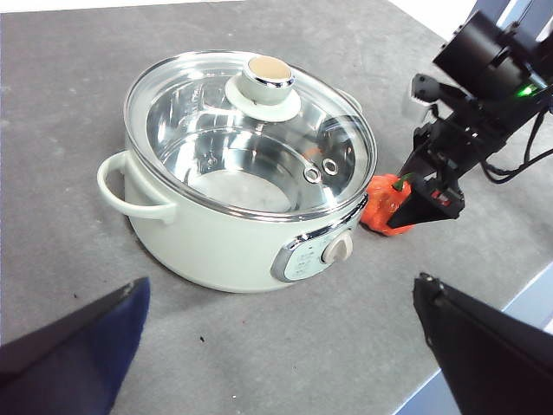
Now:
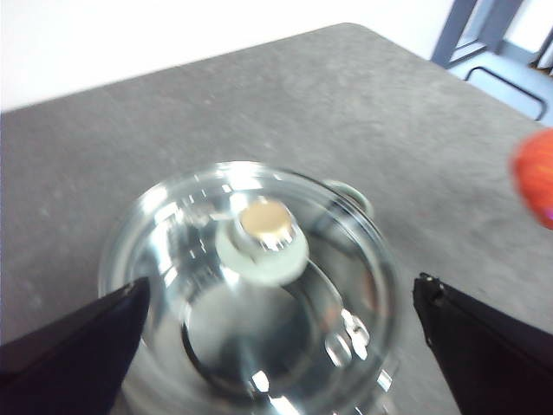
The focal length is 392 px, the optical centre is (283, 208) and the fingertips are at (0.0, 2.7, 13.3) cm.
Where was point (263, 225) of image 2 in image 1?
[266, 74]
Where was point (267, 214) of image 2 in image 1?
[271, 66]
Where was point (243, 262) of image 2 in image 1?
[246, 102]
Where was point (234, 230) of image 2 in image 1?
[242, 77]
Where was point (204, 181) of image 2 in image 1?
[222, 60]
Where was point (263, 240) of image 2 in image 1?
[264, 79]
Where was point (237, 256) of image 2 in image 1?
[242, 98]
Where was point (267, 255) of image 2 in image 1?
[266, 97]
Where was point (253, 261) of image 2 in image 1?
[254, 102]
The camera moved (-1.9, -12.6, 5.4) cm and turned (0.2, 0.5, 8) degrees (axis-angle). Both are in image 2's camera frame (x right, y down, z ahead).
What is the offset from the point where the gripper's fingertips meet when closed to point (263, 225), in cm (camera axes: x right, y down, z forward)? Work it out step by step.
Match in image 1: (266, 74)
Lens distortion: small
Without the rotation = (266, 74) rotated by (-0.2, -0.5, -8) degrees = (244, 79)
Disparity in y = 79 - 225 = -146 px
Pixels from centre = 79 - 208 = -129 px
Depth = (focal length · move down - pixels from centre · move ahead) / disparity = (392 · (-12.6) - (-129) · 5.4) / (-146) = (-4939.2 - (-696.6)) / (-146) = -4242.6 / (-146) = 29.1 cm
Right of the camera = (x - centre x) · depth / focal length = (263 - 283) · 29.1 / 392 = -1.5 cm
Down from the camera = (y - centre y) · depth / focal length = (225 - 208) · 29.1 / 392 = 1.3 cm
Offset = (right, down, depth) - fingertips = (-1.5, 1.3, 29.1) - (0.0, 2.7, 13.3) = (-1.5, -1.4, 15.8) cm
Between the fingers? no
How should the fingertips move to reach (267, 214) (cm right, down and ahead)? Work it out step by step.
Match in image 1: (271, 66)
Lens distortion: small
Without the rotation = (271, 66) rotated by (-0.2, -0.5, -8) degrees = (248, 71)
Disparity in y = 71 - 214 = -143 px
Pixels from centre = 71 - 208 = -137 px
Depth = (focal length · move down - pixels from centre · move ahead) / disparity = (392 · (-12.6) - (-137) · 5.4) / (-143) = (-4939.2 - (-739.8)) / (-143) = -4199.4 / (-143) = 29.4 cm
Right of the camera = (x - centre x) · depth / focal length = (267 - 283) · 29.4 / 392 = -1.2 cm
Down from the camera = (y - centre y) · depth / focal length = (214 - 208) · 29.4 / 392 = 0.4 cm
Offset = (right, down, depth) - fingertips = (-1.2, 0.4, 29.4) - (0.0, 2.7, 13.3) = (-1.2, -2.3, 16.1) cm
Between the fingers? no
